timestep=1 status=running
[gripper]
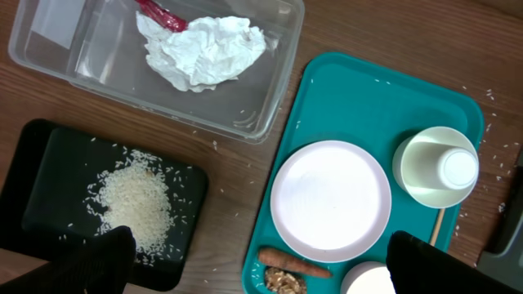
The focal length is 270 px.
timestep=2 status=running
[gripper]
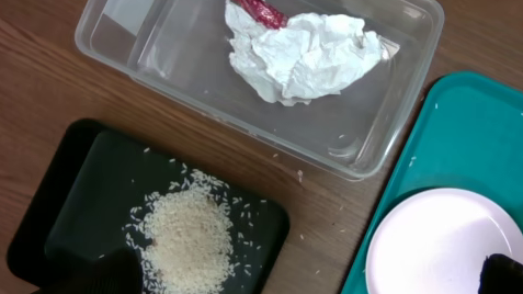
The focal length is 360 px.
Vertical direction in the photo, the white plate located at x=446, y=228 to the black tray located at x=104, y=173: up.
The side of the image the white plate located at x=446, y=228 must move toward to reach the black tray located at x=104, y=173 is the left.
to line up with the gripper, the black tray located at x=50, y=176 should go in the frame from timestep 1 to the right.
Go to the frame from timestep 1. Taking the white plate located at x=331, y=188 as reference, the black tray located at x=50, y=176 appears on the left side in the photo.
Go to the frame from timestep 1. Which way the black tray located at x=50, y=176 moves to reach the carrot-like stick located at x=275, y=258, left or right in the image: right.
